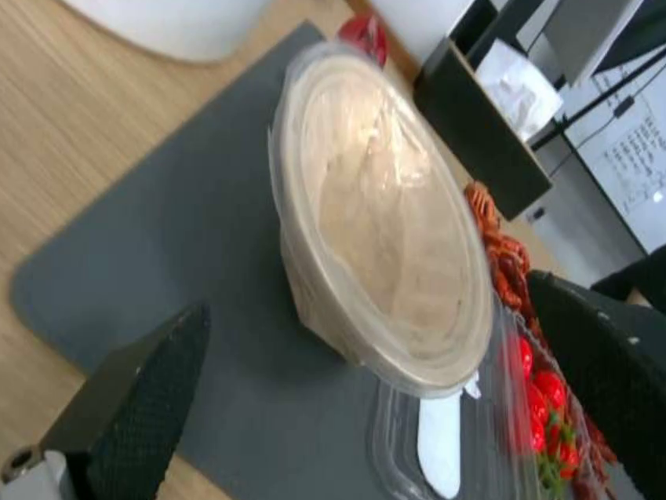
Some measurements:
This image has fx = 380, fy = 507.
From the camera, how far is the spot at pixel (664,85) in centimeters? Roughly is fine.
216 cm.
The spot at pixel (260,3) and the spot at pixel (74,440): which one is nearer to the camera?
The spot at pixel (74,440).
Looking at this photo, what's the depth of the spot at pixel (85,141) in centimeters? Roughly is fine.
18 cm.
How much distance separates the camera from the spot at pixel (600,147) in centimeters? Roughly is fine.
238 cm.
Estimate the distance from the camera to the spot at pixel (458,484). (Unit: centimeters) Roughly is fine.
23 cm.
